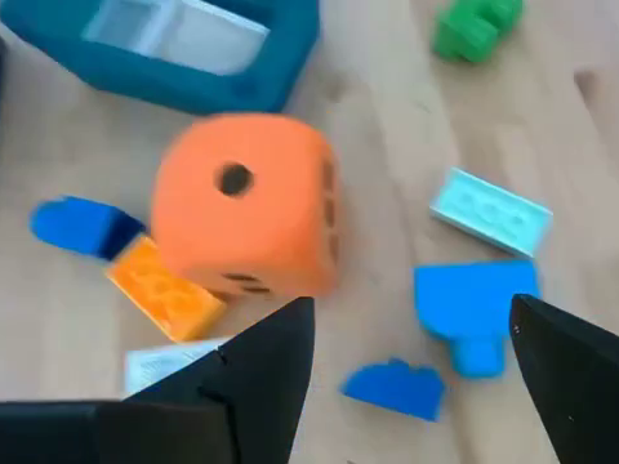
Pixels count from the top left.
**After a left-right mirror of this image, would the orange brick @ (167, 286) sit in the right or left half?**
right

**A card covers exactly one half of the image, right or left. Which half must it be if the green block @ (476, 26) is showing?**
left

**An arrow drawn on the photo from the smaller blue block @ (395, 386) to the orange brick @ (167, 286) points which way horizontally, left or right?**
left

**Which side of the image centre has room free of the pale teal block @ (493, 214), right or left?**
left

